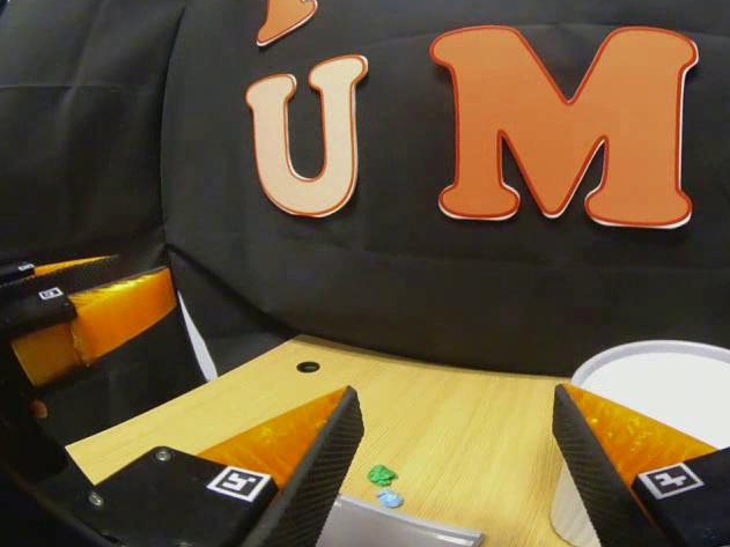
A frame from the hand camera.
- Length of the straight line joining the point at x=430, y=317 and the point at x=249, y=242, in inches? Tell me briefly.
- Just about 15.8 in.
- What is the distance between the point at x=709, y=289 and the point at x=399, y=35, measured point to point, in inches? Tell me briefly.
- Looks like 24.3 in.
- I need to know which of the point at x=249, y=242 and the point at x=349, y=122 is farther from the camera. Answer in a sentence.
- The farther one is the point at x=249, y=242.
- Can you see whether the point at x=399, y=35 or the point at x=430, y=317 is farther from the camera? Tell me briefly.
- The point at x=430, y=317, by depth.
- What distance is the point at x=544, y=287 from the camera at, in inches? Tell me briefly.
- Around 18.5 in.
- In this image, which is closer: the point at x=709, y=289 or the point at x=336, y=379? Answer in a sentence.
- That's the point at x=709, y=289.
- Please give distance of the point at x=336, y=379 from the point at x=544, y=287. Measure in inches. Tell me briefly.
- Around 16.6 in.
